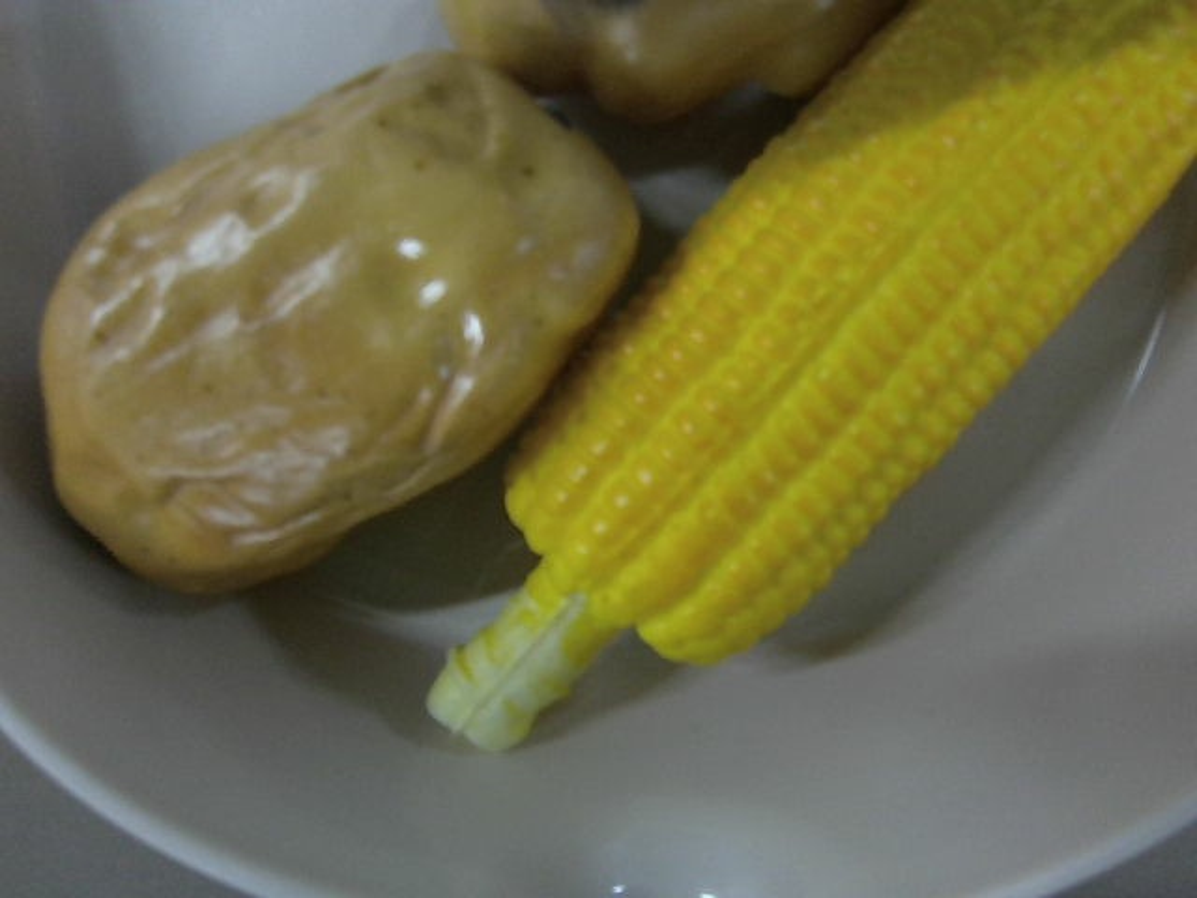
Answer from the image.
In this image, the depth of the corn at (859,356) is roughly 5 in.
Width-wise, the potato at (317,318) comes in at 2 in.
In the real world, the longest dimension of the potato at (317,318) is about 4 in.
The potato at (317,318) sits 4 in from the camera.
